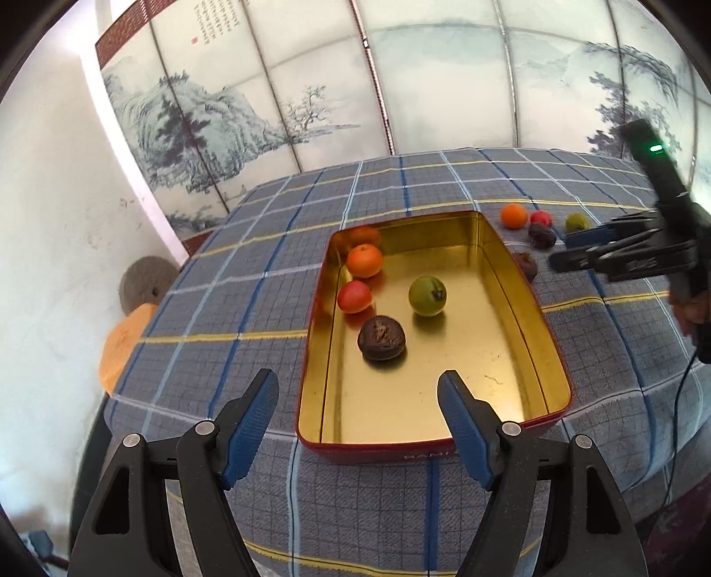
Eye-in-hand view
> What's the red tomato seen at (354, 299)'s width?
3.3 cm
> Can you estimate how wide the green fruit seen at (428, 293) actually is?
3.4 cm
> Test: the dark brown wrinkled fruit seen at (381, 337) width greater than 1.6 cm? Answer yes or no.
yes
> How far from the dark brown wrinkled fruit seen at (381, 337) is the gold tin tray seen at (359, 407)?
5.9 cm
